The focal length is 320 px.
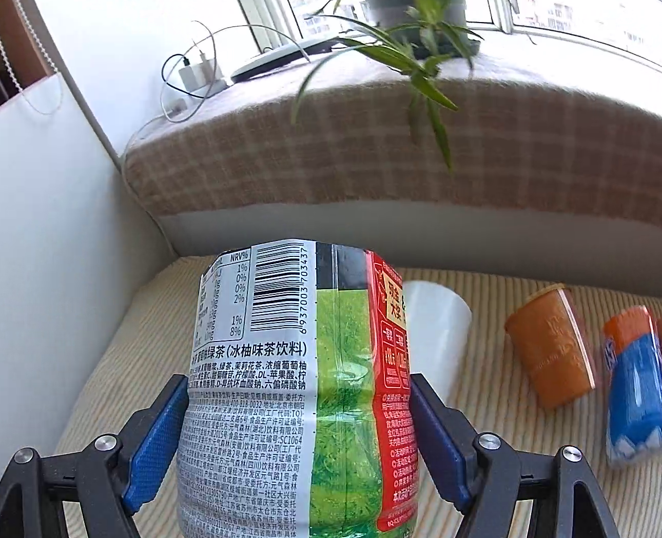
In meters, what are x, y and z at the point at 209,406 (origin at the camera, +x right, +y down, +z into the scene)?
(-0.035, 0.040, 0.081)

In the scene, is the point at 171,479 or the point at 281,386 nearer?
the point at 281,386

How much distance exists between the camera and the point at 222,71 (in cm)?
52.1

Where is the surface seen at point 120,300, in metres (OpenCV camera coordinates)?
(-0.359, 0.048, 0.453)

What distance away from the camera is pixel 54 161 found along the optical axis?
317 mm

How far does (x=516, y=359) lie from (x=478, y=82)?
24.9 centimetres

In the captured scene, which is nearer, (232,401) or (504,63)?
(232,401)

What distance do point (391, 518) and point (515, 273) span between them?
0.365 m

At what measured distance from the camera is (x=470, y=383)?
0.244 meters

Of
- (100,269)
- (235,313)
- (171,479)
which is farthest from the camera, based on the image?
(100,269)

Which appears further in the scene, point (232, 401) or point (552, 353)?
point (552, 353)

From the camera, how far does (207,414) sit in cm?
8.0

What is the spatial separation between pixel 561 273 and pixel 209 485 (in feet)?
1.382

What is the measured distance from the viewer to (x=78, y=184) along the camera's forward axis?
1.199 feet

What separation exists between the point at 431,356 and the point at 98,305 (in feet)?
1.610

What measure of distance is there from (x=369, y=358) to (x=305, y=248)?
0.038 metres

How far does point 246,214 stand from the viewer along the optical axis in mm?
437

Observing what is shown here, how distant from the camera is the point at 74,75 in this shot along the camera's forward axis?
304 millimetres

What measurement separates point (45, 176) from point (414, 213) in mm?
516

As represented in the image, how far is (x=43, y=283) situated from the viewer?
0.315m

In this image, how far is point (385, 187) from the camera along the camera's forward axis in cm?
34.0

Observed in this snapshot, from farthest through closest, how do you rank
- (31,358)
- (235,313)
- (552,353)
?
1. (31,358)
2. (552,353)
3. (235,313)

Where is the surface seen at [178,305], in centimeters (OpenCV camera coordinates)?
(-20.8, 4.9, 39.6)
